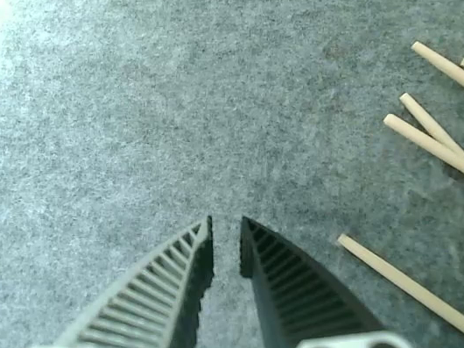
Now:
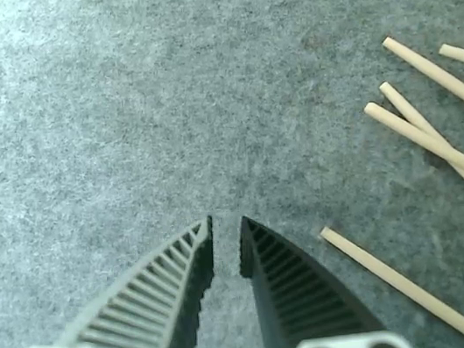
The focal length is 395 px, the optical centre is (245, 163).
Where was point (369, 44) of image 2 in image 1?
[390, 55]
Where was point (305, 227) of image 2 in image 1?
[323, 233]
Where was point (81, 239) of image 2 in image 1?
[100, 236]
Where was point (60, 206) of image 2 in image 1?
[80, 203]
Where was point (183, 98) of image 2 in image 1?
[204, 102]
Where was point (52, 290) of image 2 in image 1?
[69, 285]
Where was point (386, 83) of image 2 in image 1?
[406, 94]
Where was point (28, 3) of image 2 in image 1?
[54, 4]
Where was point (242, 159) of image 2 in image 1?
[262, 164]
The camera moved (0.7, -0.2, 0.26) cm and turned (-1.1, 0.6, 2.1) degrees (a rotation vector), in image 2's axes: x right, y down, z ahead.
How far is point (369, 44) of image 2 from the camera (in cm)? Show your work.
In image 1: (390, 55)
Lens distortion: small
Corrected for the turn = (390, 55) rotated by (1.1, -0.6, -2.1) degrees = (382, 42)
Disparity in x = 382 - 369 = 13 px
Pixels from centre = 382 - 245 = 137 px
Depth = (focal length * move right - pixels from centre * move ahead) / disparity = (395 * 0.7 - 137 * 0.26) / 13 = (276.5 - 35.62) / 13 = 240.88 / 13 = 18.5 cm
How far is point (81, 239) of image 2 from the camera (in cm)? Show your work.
In image 1: (100, 236)
Lens distortion: small
Corrected for the turn = (100, 236) rotated by (1.1, -0.6, -2.1) degrees = (98, 234)
Disparity in x = 98 - 81 = 17 px
Pixels from centre = 98 - 245 = -147 px
Depth = (focal length * move right - pixels from centre * move ahead) / disparity = (395 * 0.7 - (-147) * 0.26) / 17 = (276.5 - (-38.22)) / 17 = 314.72 / 17 = 18.5 cm
